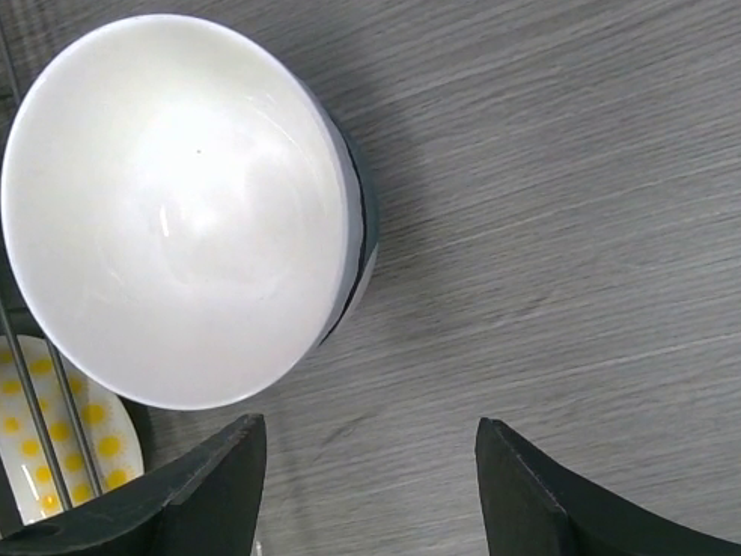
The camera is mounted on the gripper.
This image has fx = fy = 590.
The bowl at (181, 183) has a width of 11.6cm.
